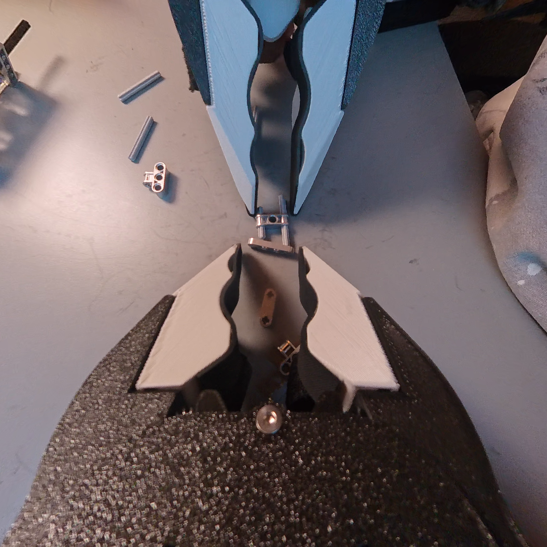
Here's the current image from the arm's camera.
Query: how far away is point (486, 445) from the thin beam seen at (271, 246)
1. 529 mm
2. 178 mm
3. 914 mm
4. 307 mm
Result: 2.
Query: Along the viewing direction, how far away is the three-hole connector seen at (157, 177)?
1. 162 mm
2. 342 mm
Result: 1.
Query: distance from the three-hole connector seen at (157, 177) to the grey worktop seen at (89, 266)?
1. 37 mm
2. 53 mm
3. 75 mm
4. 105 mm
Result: 3.
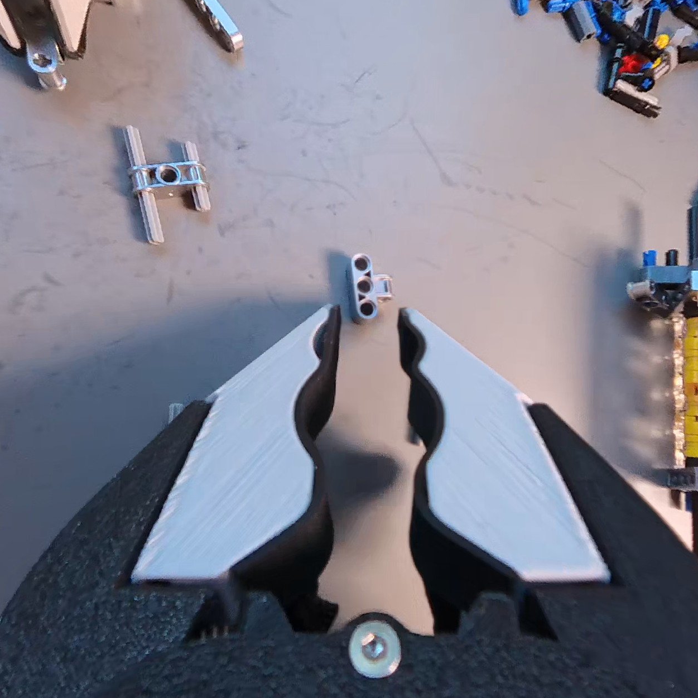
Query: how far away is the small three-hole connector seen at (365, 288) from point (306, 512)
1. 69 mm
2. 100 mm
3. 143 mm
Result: 2.
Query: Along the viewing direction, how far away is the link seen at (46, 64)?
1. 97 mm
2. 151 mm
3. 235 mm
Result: 2.
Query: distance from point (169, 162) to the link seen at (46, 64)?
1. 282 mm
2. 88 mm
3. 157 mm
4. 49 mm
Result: 4.
